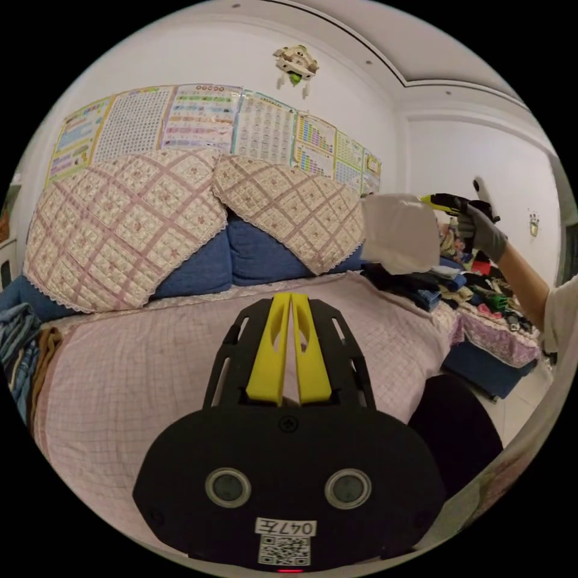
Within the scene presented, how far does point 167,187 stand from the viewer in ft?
1.47

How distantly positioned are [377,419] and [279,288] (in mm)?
681

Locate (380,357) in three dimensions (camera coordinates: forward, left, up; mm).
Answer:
(375, -229, -164)

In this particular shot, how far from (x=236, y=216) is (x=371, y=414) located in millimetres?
757

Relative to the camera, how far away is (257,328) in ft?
0.30

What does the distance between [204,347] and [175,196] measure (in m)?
0.54

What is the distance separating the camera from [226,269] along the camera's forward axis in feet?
2.11

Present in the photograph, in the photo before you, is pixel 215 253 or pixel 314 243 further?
pixel 314 243

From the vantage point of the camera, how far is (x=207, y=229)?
0.56m

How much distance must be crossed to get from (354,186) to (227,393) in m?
1.96

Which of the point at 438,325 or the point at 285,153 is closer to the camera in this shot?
the point at 438,325

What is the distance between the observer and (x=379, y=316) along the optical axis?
56.5 cm

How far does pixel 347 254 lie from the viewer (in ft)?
3.02

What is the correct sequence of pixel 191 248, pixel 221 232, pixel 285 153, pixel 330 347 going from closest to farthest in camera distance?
pixel 330 347, pixel 191 248, pixel 221 232, pixel 285 153

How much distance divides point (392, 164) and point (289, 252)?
2.40m

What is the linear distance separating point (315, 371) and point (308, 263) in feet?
2.44

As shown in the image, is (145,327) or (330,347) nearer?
(330,347)

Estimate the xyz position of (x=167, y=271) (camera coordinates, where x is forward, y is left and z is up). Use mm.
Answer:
(461, 402, 68)

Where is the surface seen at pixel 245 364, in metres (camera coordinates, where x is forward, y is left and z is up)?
(0.072, 0.021, -0.033)

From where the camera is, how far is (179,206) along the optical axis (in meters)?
0.48

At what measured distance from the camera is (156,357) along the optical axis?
0.28 meters

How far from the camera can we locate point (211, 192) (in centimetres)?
57.2

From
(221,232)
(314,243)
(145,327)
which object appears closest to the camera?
(145,327)
